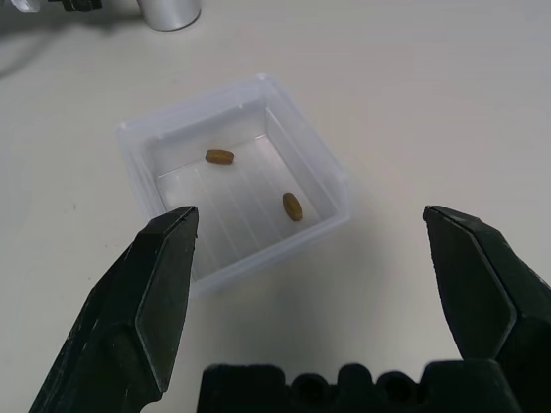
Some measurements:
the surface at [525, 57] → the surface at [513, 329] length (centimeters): 31
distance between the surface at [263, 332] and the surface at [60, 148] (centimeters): 20
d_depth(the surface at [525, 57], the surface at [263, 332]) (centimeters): 11
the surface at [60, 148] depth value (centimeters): 27
